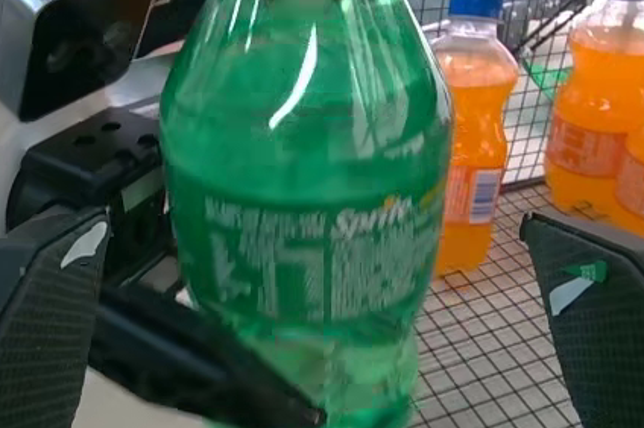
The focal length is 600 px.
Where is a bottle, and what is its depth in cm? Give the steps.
Pixel: (337, 257)
Edge pixels: (166, 163), (447, 163)
Apparent size = 447 - 166 = 281 px
Actual size ≈ 6.1 cm
Depth = focal length * actual size / apparent size = 600 * 6.1 / 281 = 13.0 cm
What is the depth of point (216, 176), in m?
0.122
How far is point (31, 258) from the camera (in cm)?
7.2
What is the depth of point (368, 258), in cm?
12.5
